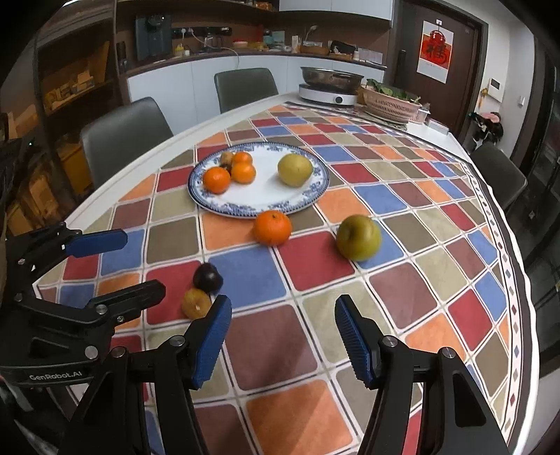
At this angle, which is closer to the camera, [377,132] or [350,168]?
[350,168]

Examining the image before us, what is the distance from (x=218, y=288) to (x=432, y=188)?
416 mm

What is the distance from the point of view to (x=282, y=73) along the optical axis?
1478mm

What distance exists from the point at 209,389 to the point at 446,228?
1.227 ft

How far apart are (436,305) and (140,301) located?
0.270 m

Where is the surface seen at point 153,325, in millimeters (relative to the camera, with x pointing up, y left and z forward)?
(-80, 124, 168)

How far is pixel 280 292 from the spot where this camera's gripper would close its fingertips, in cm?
7.3

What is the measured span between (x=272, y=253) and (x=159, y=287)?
13.2 cm

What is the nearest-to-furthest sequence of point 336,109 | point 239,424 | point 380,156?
1. point 239,424
2. point 380,156
3. point 336,109

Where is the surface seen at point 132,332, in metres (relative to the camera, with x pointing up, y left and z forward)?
(-0.089, 0.147, 0.159)

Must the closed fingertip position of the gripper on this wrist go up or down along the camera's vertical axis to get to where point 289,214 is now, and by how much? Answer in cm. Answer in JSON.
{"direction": "up", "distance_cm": 7.1}

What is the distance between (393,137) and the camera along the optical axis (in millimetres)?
520

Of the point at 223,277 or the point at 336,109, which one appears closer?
the point at 223,277

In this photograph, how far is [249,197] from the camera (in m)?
0.289

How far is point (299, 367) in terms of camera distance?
154mm

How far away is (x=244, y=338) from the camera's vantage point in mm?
169

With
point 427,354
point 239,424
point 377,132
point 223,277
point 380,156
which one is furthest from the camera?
point 377,132

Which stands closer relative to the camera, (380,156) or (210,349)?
(210,349)

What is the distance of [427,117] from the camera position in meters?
0.735

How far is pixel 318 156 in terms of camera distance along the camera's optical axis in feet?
1.259

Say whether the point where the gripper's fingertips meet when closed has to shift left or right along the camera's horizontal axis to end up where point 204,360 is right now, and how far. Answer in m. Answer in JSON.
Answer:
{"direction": "left", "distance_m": 0.032}

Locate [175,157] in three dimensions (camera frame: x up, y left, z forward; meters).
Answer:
(0.172, 0.222, 0.382)

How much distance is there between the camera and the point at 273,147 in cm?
38.1

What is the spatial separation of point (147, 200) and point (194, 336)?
0.968 feet

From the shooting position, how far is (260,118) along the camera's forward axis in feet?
1.803

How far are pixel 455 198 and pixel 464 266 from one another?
0.637 ft

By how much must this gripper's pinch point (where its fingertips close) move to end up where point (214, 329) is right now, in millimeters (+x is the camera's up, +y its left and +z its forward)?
(-4, 33, -39)
